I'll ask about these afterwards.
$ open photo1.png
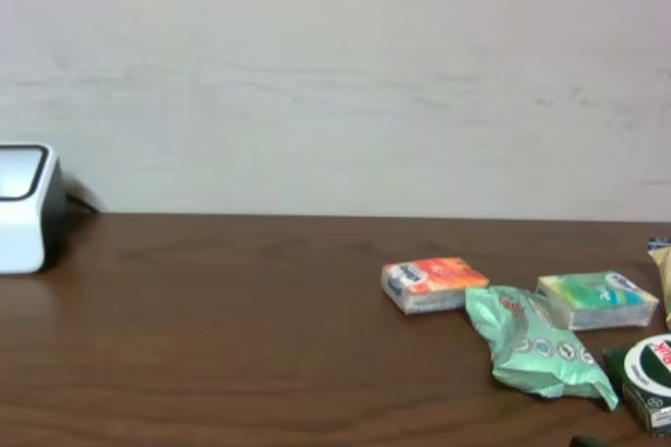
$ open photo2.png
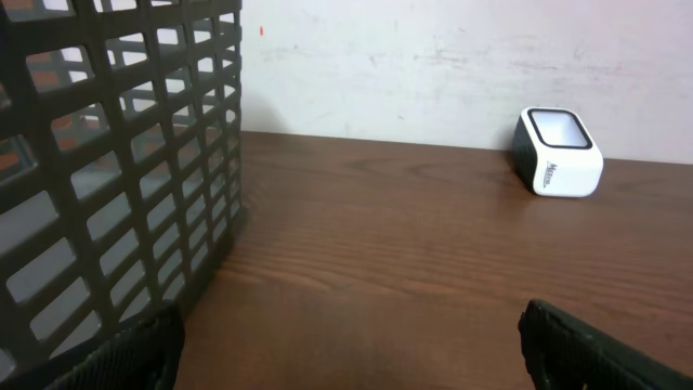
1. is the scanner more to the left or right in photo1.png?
left
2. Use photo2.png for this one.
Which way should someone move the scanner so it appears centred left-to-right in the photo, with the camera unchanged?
left
